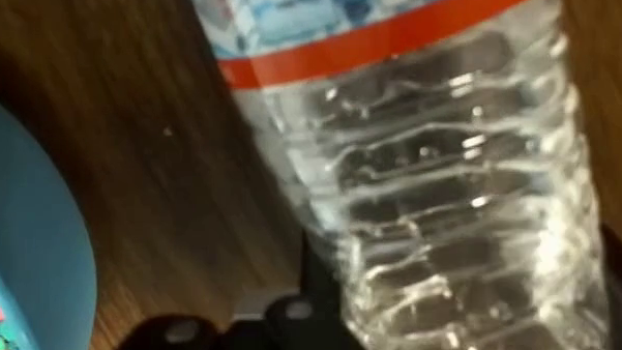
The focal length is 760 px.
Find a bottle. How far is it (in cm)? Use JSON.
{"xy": [368, 11], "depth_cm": 11.2}
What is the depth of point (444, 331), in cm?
13.2
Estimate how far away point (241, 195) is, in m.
0.209
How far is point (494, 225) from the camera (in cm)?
12.6
